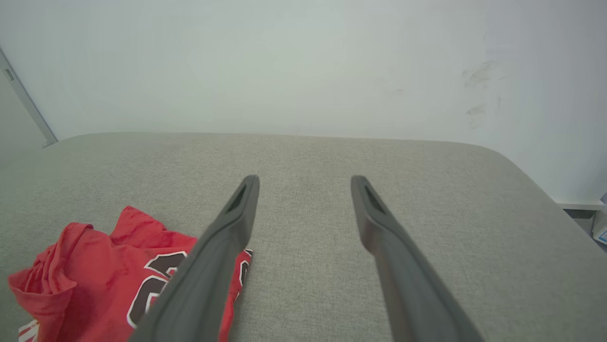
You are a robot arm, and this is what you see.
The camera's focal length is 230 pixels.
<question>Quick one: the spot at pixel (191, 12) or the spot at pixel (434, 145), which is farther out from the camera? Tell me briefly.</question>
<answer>The spot at pixel (191, 12), I'd say.</answer>
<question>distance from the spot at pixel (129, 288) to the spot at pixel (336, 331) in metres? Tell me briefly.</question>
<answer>0.196 metres</answer>
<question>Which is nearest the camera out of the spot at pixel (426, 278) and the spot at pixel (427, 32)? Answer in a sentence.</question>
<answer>Pretty sure it's the spot at pixel (426, 278).</answer>
